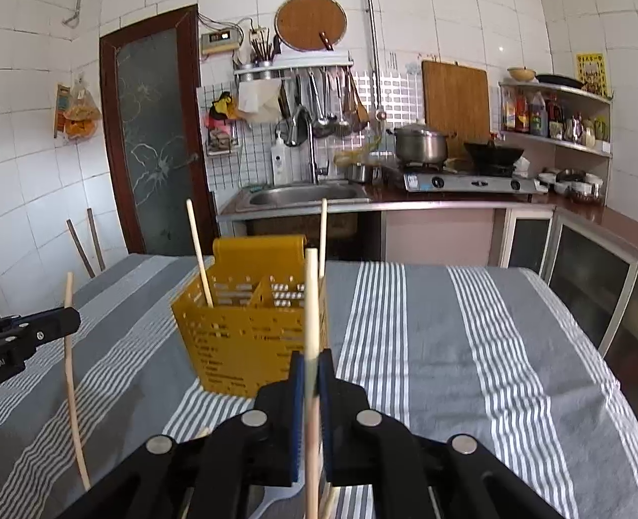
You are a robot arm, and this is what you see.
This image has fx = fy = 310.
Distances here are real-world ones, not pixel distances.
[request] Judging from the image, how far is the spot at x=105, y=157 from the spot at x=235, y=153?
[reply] approx. 2.8 feet
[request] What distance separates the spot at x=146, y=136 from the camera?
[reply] approx. 4.9 feet
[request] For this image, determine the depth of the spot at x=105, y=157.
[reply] approx. 4.8 feet
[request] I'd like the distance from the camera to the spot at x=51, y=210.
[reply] approx. 4.0 feet
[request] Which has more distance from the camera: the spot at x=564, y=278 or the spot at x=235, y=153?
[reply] the spot at x=235, y=153
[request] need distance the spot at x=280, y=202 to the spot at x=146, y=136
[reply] approx. 3.2 feet
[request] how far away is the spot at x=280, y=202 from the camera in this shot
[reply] approx. 4.1 feet
